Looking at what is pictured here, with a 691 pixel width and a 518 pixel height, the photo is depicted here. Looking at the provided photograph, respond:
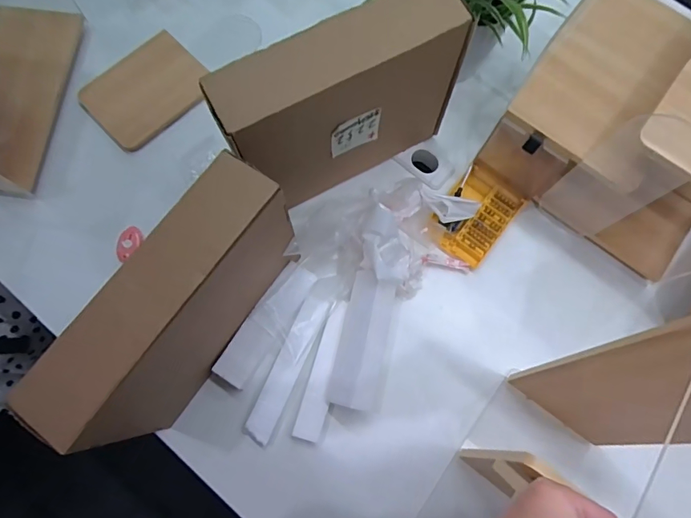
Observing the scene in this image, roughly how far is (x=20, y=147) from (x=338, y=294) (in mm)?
594

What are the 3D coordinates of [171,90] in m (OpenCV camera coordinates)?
(-0.303, -0.295, 0.778)

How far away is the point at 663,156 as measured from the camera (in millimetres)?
515

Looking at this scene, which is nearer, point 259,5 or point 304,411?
point 304,411

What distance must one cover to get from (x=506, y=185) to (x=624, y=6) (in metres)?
0.30

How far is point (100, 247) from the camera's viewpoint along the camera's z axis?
0.87 meters

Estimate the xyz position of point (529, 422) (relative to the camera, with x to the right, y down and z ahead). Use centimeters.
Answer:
(27.9, 24.7, 67.5)

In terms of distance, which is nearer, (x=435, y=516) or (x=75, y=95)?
(x=435, y=516)

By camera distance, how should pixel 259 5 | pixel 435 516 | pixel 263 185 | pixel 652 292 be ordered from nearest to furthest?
pixel 263 185, pixel 435 516, pixel 652 292, pixel 259 5

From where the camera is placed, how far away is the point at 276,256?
0.61 m

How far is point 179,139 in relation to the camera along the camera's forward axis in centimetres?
75.6

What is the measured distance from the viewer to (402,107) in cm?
63.8

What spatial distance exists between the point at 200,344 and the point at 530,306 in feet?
1.67

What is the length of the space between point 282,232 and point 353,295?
178mm

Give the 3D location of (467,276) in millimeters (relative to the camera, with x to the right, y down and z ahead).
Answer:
(199, 28, 725)

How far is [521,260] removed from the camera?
28.72 inches

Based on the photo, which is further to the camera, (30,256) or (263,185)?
(30,256)

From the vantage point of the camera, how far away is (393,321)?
70.4 centimetres

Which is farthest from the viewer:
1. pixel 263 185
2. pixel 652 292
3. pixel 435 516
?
pixel 652 292

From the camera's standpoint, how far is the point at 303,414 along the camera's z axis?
663 millimetres

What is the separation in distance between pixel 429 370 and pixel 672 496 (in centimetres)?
38.5

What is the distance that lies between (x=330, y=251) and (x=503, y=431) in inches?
14.96

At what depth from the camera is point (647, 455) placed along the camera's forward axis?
65.6 cm
